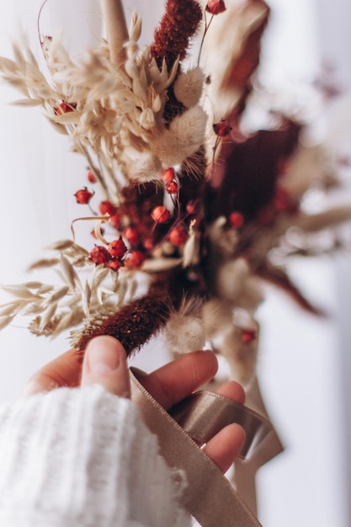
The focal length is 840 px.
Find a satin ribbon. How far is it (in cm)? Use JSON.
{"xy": [197, 463], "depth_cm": 46.2}
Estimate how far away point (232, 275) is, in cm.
47.6
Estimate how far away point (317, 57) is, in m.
0.509
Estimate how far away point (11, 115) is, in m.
0.514
